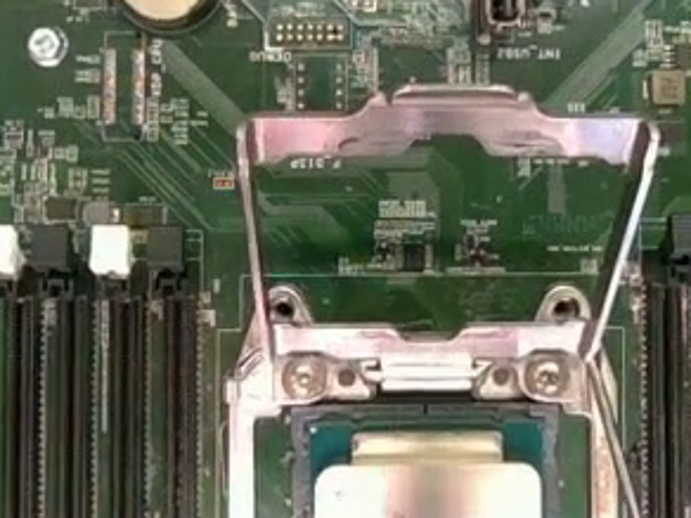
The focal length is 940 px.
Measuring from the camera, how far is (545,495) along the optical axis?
0.182 m

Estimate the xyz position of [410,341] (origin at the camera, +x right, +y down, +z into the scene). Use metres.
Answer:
(0.012, 0.016, 0.180)

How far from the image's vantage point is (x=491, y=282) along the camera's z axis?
0.609ft

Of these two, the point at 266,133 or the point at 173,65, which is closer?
the point at 266,133

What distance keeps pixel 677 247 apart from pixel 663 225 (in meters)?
0.015

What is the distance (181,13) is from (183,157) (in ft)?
0.092

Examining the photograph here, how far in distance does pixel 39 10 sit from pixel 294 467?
0.336 feet

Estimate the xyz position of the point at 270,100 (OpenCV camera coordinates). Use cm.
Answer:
(-1.5, -3.1, 18.5)

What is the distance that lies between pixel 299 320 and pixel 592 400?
59 mm

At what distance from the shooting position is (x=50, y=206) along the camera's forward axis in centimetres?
18.5

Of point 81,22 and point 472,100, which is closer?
point 472,100

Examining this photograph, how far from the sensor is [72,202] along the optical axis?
18.5 cm

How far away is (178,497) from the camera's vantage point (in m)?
0.185

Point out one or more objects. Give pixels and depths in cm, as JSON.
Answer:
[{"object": "cpu cover", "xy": [446, 112], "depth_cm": 12.8}]

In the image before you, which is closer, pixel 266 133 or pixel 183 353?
pixel 266 133

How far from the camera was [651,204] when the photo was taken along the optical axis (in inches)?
7.27

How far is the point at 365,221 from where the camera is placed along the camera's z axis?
7.30 inches

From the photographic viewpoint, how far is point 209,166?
7.30 inches
